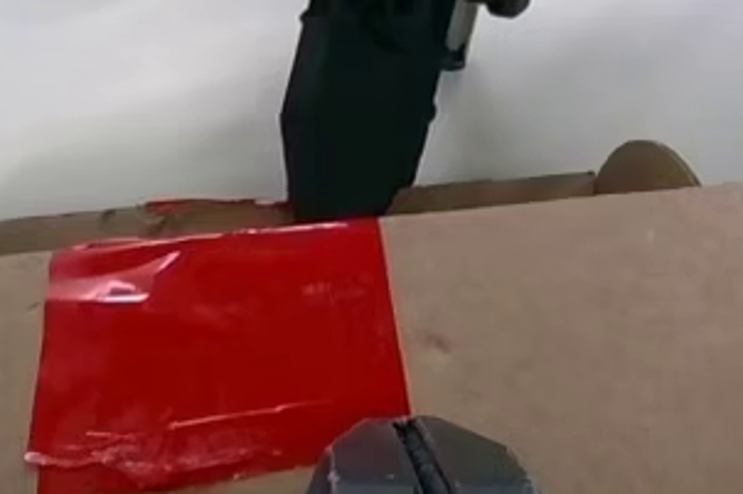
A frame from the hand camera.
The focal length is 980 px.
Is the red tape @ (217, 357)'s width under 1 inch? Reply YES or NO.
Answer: NO
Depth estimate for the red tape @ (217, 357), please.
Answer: ~11 centimetres
